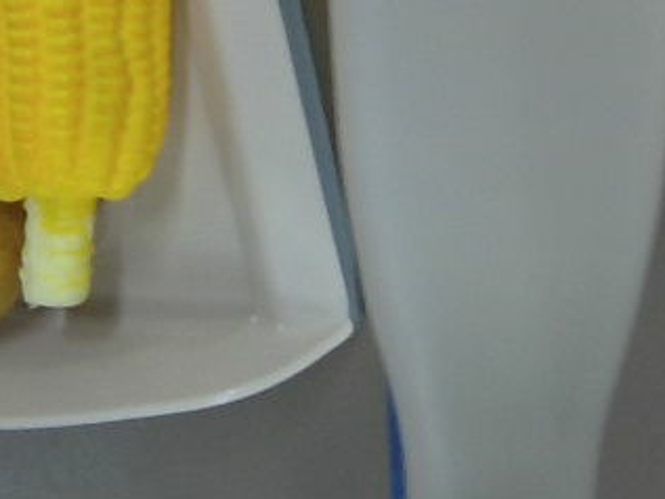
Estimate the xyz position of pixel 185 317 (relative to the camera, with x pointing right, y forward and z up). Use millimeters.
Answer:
(-42, 285, -19)

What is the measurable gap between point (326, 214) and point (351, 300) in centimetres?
2.4

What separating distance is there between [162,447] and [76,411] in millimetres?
46

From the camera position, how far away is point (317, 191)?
0.254m

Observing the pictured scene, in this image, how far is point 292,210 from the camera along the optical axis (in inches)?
10.19

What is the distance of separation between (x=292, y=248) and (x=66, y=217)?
59 millimetres

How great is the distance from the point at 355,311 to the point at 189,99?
0.235 feet

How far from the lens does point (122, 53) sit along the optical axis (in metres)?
0.236

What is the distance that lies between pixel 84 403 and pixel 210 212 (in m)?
0.060

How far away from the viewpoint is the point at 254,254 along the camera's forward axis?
0.269 m

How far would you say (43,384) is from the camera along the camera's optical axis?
277mm

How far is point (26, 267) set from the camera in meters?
0.262

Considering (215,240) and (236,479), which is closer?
(215,240)

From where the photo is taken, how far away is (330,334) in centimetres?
26.5

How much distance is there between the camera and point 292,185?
0.840 feet

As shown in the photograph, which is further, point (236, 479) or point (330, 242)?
point (236, 479)

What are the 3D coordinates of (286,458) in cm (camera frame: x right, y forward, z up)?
(-1.3, 29.0, -6.0)

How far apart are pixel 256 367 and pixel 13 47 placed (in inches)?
4.12

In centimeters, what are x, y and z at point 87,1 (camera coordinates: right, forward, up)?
(-5.8, 22.8, 5.9)

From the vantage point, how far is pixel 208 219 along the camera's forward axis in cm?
27.0
